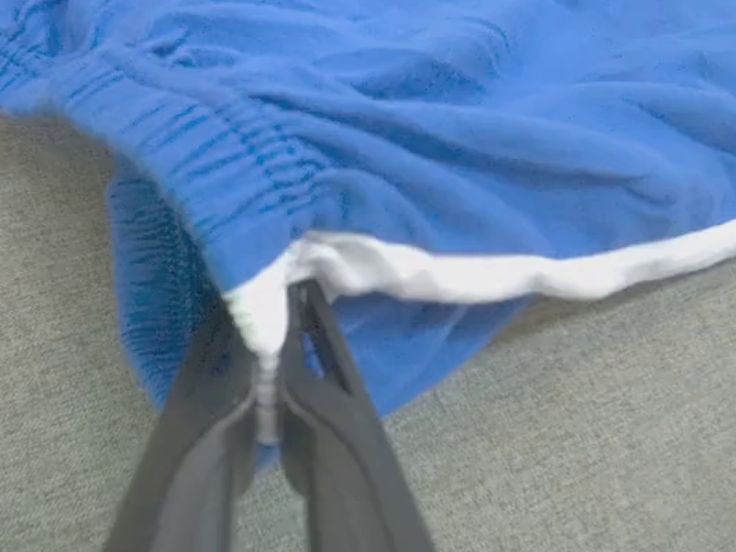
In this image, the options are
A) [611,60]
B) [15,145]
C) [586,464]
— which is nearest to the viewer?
[15,145]

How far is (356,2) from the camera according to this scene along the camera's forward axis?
214 millimetres

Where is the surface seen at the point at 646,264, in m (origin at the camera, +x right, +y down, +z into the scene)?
(0.082, -0.004, 0.221)

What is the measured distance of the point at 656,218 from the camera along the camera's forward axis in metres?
0.216

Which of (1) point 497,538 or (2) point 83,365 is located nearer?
(2) point 83,365

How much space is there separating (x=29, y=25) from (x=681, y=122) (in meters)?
0.198

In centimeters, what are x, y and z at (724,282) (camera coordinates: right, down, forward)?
(11.5, 0.1, 24.3)

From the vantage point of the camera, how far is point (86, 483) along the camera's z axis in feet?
0.505

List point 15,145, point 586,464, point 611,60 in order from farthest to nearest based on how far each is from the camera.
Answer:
point 611,60 → point 586,464 → point 15,145

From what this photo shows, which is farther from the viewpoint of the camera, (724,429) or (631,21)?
(631,21)

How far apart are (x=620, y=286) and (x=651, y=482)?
5.6 cm

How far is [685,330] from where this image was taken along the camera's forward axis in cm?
23.0

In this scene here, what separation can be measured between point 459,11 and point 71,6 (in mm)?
125

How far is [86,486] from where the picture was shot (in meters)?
0.154

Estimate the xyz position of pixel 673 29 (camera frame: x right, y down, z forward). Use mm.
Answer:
(111, -92, 266)

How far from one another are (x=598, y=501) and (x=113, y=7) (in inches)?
7.26

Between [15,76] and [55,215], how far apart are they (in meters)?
0.043

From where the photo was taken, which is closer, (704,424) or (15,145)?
(15,145)

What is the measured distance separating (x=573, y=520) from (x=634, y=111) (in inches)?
4.88

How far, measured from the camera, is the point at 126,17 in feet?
0.506

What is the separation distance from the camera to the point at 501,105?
21.2cm

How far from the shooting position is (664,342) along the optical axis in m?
0.226

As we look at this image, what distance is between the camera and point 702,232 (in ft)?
0.774
